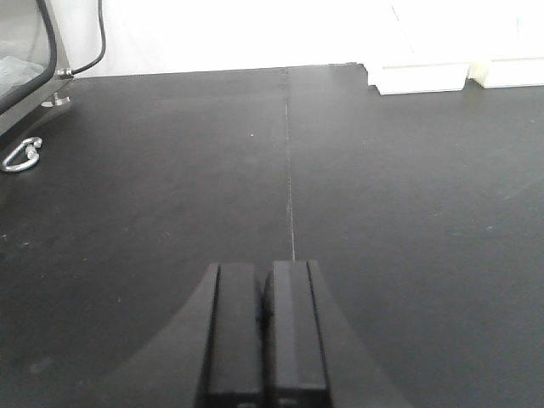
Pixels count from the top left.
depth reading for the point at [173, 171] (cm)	50.8
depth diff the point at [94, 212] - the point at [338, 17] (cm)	-38.5
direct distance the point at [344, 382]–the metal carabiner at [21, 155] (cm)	60.6
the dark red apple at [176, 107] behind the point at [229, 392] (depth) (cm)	not visible
